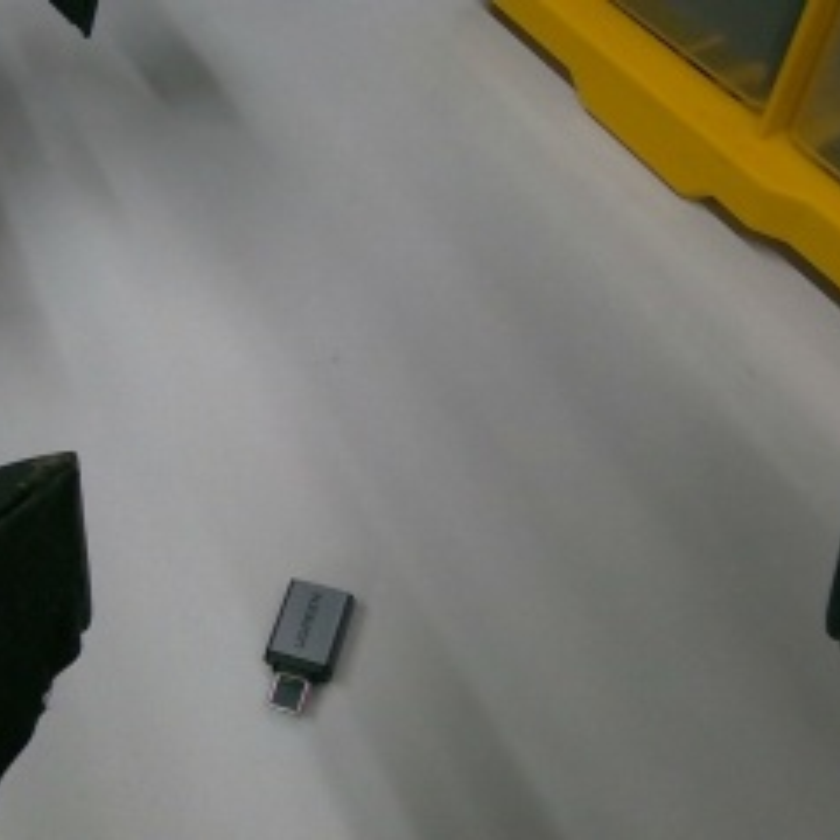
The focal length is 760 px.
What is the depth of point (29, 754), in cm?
16.0
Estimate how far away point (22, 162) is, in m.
0.257
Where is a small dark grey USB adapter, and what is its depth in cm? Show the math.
Pixel: (306, 638)
Endpoints: (284, 708), (325, 585)
Apparent span = √((325 - 284)² + (708 - 585)²) = 130 px
True span ≈ 2.6 cm
Depth = focal length × true span / apparent span = 760 × 2.6 / 130 = 15.2 cm
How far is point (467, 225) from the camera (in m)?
0.225
